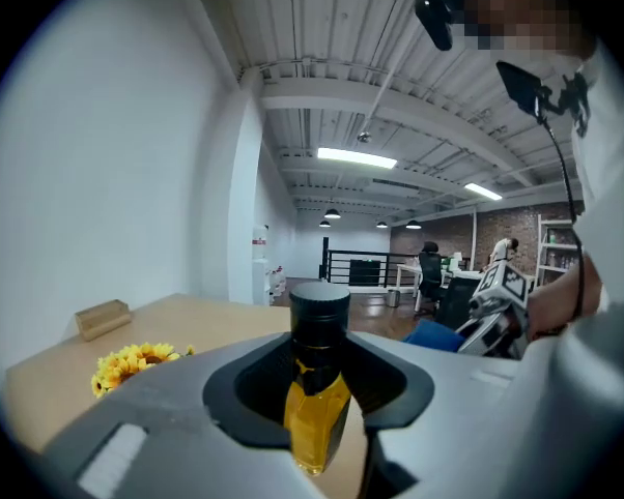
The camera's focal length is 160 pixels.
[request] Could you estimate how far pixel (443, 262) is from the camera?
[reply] 2.60 m.
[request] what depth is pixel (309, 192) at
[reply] 4.25 m.
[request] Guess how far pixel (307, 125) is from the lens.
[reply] 2.08 m.
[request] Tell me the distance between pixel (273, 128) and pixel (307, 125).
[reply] 0.56 m.
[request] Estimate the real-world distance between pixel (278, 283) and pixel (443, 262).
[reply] 3.32 m.
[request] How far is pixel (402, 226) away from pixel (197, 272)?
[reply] 5.45 m.
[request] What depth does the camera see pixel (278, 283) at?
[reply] 2.95 m.
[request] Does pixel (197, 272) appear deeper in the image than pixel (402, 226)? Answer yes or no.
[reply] No.
